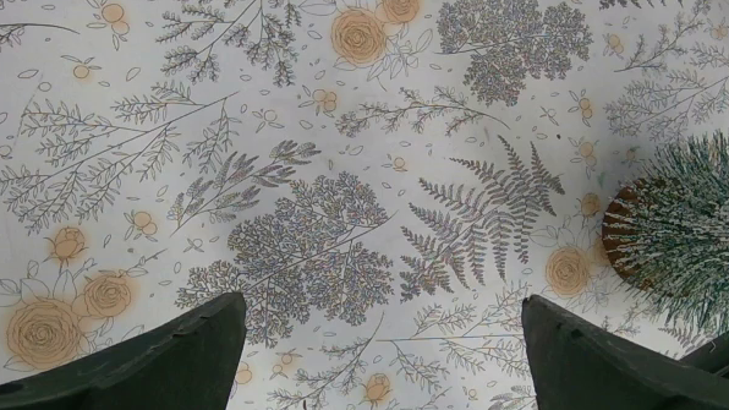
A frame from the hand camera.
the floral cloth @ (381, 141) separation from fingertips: 211 mm
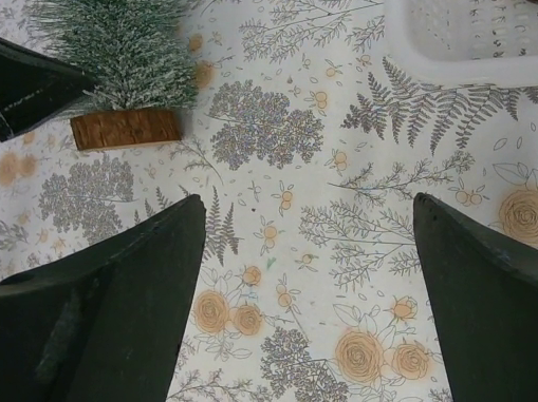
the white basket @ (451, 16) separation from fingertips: 250 mm
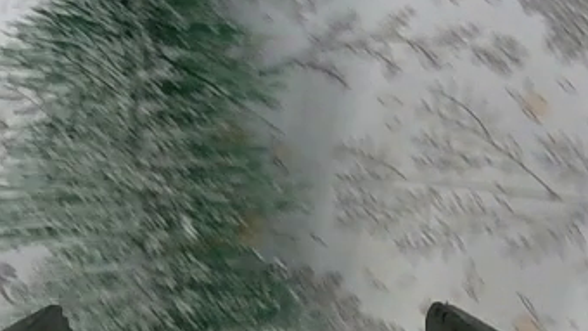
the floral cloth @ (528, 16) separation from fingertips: 226 mm
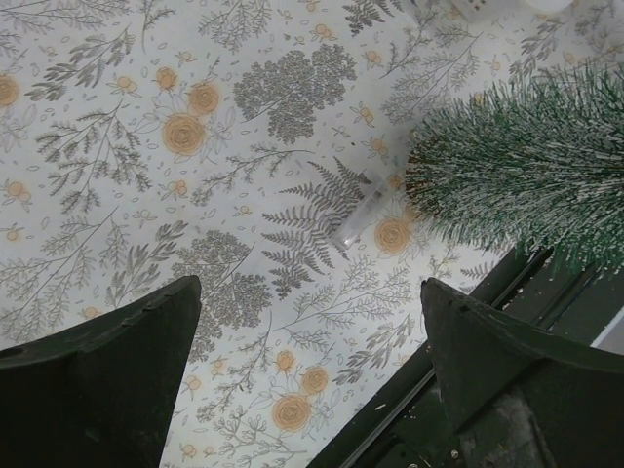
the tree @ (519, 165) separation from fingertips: 159 mm
